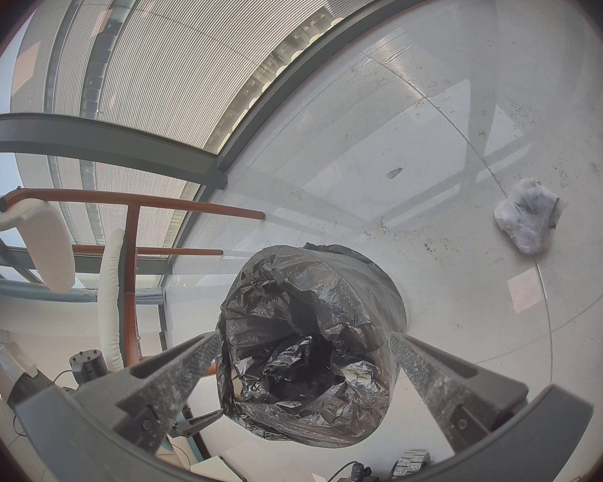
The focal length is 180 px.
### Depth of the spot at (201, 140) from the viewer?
Roughly 727mm

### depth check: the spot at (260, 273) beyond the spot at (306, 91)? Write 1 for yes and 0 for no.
0

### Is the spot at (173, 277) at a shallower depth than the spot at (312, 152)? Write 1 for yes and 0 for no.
0

